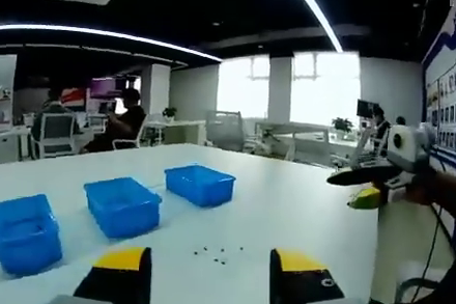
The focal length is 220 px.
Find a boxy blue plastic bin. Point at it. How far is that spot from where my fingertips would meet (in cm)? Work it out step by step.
Where the fingertips would meet: pixel (200, 235), depth ≈ 12.4 cm
Boxy blue plastic bin: pixel (205, 187), depth ≈ 48.1 cm
Forward = object depth - fingertip depth = 48.1 - 12.4 = 35.7 cm
Right of the fingertips ≈ 0.6 cm
Down from the fingertips ≈ 2.9 cm
Straight-line distance = √(forward² + right² + down²) = √(35.7² + 0.6² + 2.9²) = 35.8 cm
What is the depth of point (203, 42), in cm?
461.2
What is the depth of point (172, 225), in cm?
39.7
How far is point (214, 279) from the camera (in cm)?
25.5
